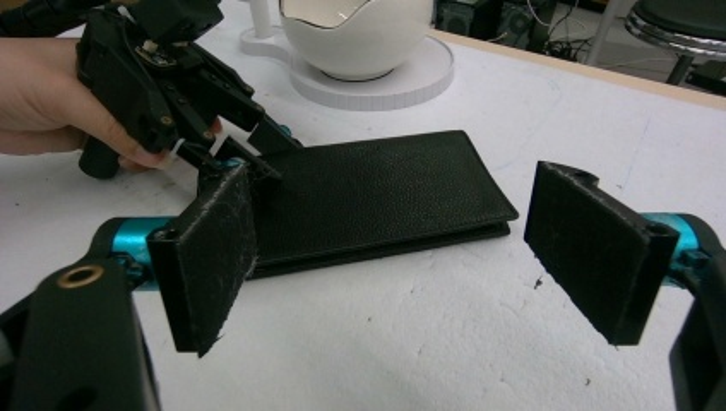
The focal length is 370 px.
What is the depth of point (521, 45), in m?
1.539
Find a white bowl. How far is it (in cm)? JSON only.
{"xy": [353, 36], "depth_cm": 28.7}
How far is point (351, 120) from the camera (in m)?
0.319
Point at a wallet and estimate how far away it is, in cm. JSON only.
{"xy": [374, 199], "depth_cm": 22.4}
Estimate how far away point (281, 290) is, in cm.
20.2
